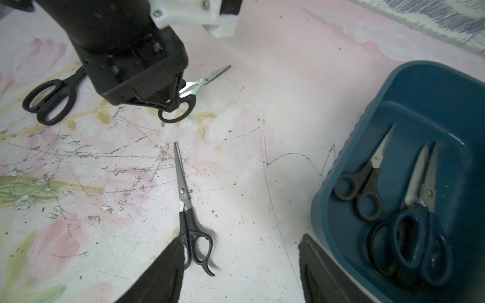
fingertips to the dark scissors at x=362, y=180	193 millimetres
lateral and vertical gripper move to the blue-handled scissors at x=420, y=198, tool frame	212 millimetres to the right; 52 millimetres down
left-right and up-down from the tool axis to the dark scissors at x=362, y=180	152 millimetres to the right; 41 millimetres down
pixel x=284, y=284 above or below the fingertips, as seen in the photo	below
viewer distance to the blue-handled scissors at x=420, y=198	201 millimetres
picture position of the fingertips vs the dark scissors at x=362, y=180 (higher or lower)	lower
